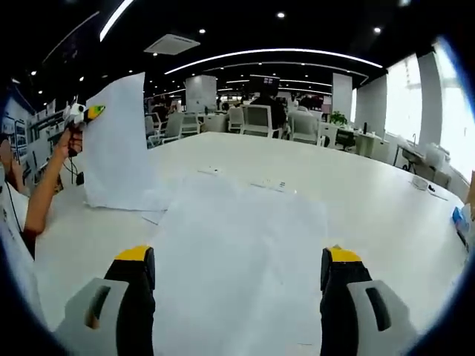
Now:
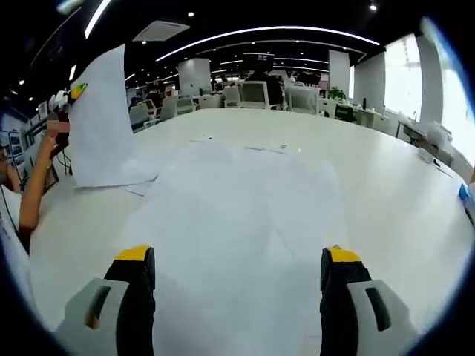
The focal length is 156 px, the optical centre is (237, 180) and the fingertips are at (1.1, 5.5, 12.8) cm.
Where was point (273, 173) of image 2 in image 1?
[272, 211]
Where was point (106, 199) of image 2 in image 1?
[117, 220]
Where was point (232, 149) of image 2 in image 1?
[237, 185]
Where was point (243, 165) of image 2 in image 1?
[246, 202]
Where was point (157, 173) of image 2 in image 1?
[168, 202]
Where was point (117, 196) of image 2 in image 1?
[130, 220]
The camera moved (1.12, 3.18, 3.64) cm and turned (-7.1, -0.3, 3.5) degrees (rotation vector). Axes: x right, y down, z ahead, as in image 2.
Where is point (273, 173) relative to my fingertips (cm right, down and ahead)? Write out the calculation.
In image 1: (272, 211)
Lens distortion: too large to triangulate
Estimated depth ≈ 25.0 cm
Right of the camera = (x - centre x) × depth / focal length = (273 - 237) × 25.0 / 156 = 5.8 cm
Down from the camera = (y - centre y) × depth / focal length = (173 - 180) × 25.0 / 156 = -1.1 cm
Offset = (right, down, depth) - fingertips = (5.8, -1.1, 25.0) - (1.1, 5.5, 12.8) = (4.7, -6.6, 12.2) cm
Between the fingers? no
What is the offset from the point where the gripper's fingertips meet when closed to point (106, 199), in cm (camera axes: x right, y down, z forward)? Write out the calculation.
In image 1: (117, 220)
Lens distortion: too large to triangulate
Estimated depth ≈ 20.9 cm
Right of the camera ≈ -24.1 cm
Down from the camera ≈ 3.6 cm
Offset = (right, down, depth) - fingertips = (-24.1, 3.6, 20.9) - (1.1, 5.5, 12.8) = (-25.2, -1.9, 8.1) cm
Between the fingers? no
